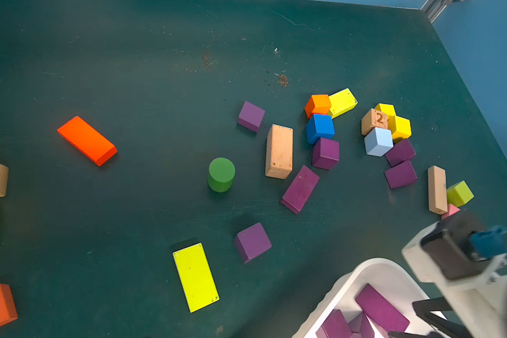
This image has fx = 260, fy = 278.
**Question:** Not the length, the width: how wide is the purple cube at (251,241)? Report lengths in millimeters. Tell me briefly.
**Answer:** Something like 34 mm.

